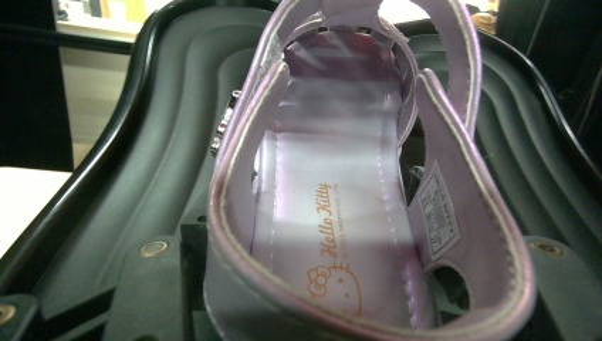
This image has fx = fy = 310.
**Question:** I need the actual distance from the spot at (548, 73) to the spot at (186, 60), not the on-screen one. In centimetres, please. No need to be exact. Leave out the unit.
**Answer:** 117

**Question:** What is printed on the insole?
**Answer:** It has orange Hello Kitty lettering and an outline drawing of a cat's face with a bow.

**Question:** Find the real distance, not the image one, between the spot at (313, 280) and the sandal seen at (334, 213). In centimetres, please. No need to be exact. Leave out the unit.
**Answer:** 2

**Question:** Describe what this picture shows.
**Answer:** A light purple Hello Kitty sandal is seen from close up, in front of dark, curved gripper parts with a bright background behind them.

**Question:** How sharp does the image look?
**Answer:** Somewhat soft and hazy

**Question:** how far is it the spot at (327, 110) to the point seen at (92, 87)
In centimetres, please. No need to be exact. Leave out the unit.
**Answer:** 127

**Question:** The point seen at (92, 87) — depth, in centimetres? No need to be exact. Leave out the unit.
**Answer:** 110

